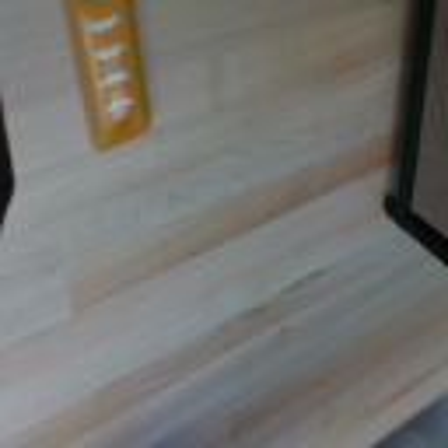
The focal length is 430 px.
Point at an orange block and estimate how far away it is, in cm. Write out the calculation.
Pixel: (110, 71)
Endpoints: (82, 76), (140, 65)
Apparent size = sqrt((140 - 82)^2 + (76 - 65)^2) = 59 px
True size ≈ 4.6 cm
Distance from the camera = focal length * true size / apparent size = 430 * 4.6 / 59 = 33.5 cm
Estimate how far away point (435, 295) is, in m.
0.67
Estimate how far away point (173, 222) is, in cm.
43.3
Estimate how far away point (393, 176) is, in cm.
55.1
